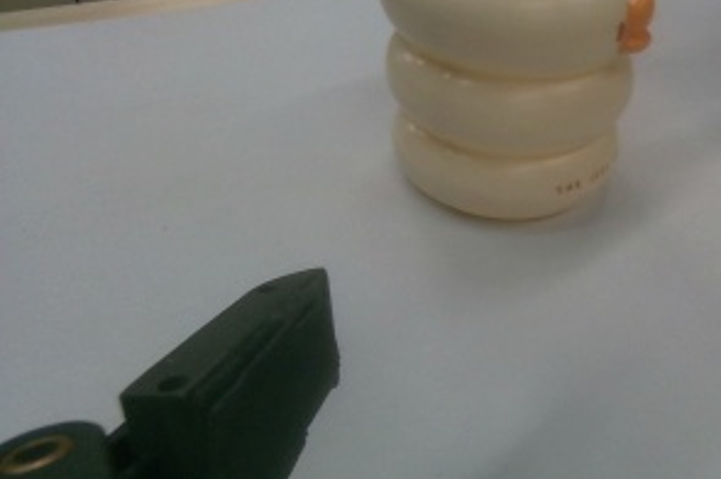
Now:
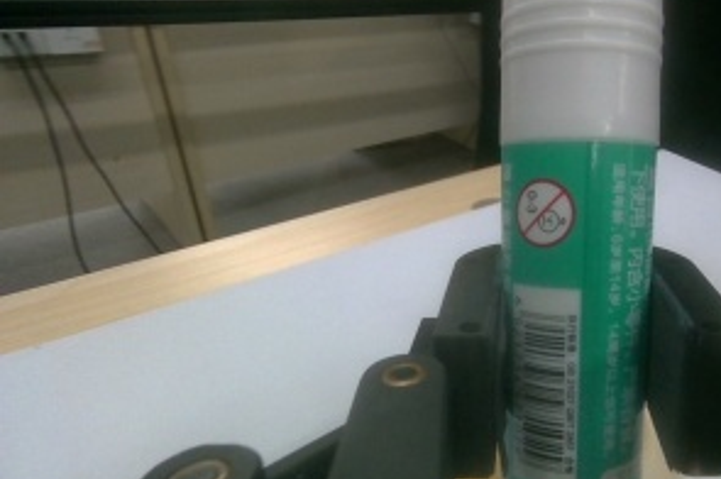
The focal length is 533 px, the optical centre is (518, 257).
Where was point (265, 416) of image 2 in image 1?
[296, 74]
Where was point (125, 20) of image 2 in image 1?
out of view
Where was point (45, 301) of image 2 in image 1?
[85, 15]
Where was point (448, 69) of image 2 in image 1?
out of view
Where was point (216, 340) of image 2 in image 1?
[247, 30]
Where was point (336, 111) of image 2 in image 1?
out of view
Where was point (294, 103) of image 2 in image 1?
out of view
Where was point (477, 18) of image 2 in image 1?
out of view
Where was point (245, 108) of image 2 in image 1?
out of view
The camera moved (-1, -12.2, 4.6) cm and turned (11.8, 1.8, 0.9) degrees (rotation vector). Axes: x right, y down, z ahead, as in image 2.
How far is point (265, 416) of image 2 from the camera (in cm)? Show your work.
Same point in image 1: (296, 74)
Lens distortion: small
Corrected for the turn = (296, 74) rotated by (-11.8, -1.8, -0.9) degrees = (285, 192)
Parallax in y = 192 − 416 = -224 px
Pixels from centre = 192 − 257 = -65 px
Depth = (focal length × move down − pixels from centre × move ahead) ÷ parallax = (533 × (-12.2) − (-65) × 4.6) ÷ (-224) = (-6502.6 − (-299)) ÷ (-224) = -6203.6 ÷ (-224) = 27.7 cm
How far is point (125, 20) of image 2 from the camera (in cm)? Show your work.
Same point in image 1: out of view, so can't triangulate
Estimated depth ≈ 82.5 cm
